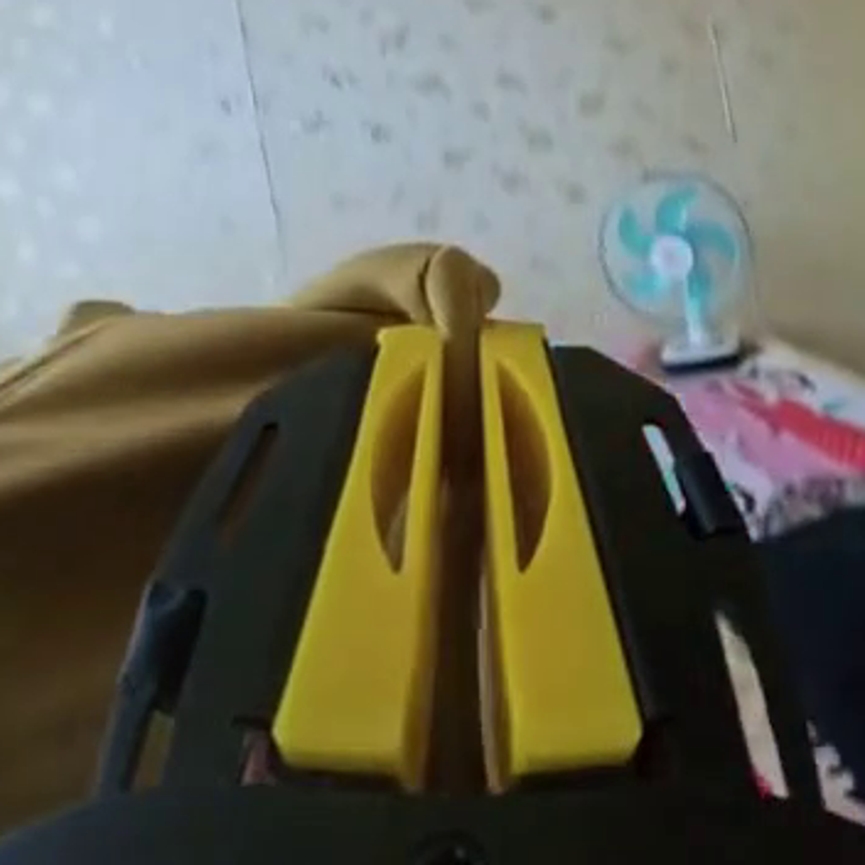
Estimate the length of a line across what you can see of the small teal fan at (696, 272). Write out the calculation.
True span: about 30.9 cm
Endpoints: (605, 272), (748, 272)
Span in the image = 748 - 605 = 143 px
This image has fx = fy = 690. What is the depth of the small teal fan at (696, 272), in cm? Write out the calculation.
Depth = focal length * true span / span in the image = 690 * 30.9 / 143 = 149.1 cm
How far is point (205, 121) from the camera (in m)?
1.545
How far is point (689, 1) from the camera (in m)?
1.498
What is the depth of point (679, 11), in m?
1.504
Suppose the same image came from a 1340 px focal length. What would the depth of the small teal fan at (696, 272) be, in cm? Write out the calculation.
Depth = focal length * true span / span in the image = 1340 * 30.9 / 143 = 289.6 cm
